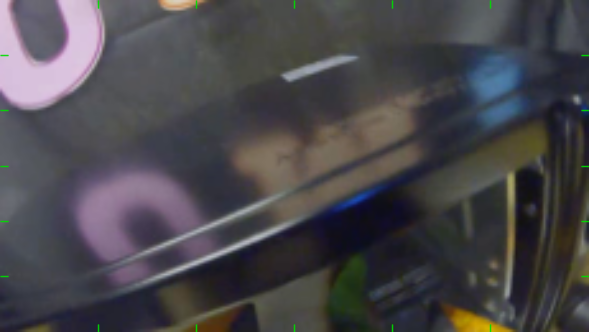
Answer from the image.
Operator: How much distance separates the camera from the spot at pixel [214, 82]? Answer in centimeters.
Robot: Approx. 50.6 centimeters
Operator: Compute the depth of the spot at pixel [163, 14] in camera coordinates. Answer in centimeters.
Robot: Approx. 44.6 centimeters
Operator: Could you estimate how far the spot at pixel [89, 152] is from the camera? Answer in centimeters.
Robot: Approx. 50.9 centimeters
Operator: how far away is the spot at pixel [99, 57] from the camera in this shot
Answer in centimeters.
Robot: Approx. 45.5 centimeters
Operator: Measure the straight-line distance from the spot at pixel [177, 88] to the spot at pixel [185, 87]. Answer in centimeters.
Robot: Approx. 1.4 centimeters
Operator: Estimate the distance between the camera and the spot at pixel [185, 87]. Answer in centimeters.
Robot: Approx. 50.2 centimeters
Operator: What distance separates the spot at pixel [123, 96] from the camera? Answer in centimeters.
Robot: Approx. 48.7 centimeters
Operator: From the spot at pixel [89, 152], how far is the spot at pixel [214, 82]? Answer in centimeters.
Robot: Approx. 25.1 centimeters
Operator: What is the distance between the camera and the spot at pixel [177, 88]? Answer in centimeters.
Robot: Approx. 50.0 centimeters
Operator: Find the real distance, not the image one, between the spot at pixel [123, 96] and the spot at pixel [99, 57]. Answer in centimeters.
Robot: Approx. 8.5 centimeters
